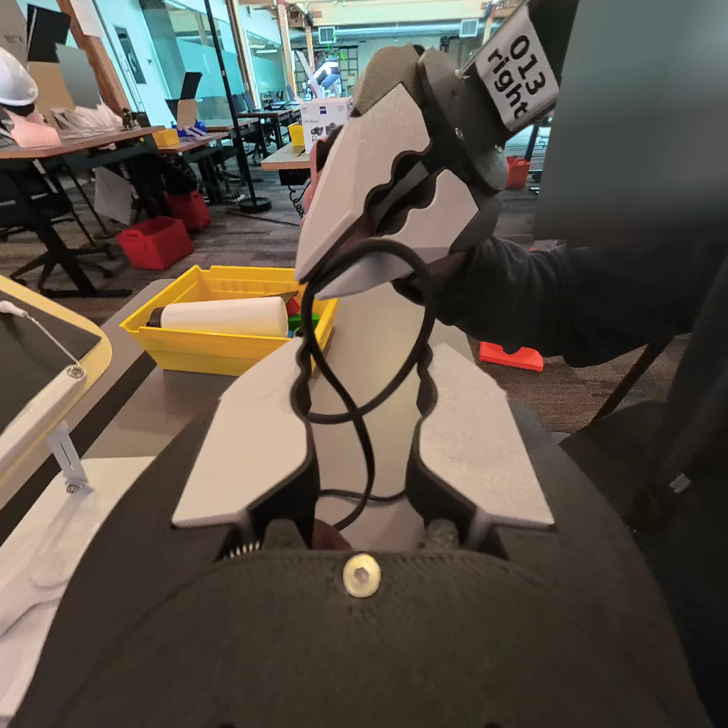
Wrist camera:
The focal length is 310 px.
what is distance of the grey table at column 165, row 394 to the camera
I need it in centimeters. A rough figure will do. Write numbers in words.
Fifty centimetres

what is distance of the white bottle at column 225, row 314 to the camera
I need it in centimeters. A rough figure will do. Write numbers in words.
Forty-nine centimetres

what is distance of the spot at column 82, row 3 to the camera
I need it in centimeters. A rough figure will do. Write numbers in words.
Two hundred eighty-four centimetres

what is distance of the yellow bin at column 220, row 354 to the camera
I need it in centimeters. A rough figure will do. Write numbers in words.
Forty-eight centimetres

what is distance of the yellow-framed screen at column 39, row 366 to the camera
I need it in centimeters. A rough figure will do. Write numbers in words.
Twenty-seven centimetres

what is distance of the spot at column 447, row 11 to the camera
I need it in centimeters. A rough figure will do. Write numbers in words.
Four hundred ninety-two centimetres

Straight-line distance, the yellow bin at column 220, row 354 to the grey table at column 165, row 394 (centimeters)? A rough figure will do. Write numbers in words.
Twelve centimetres

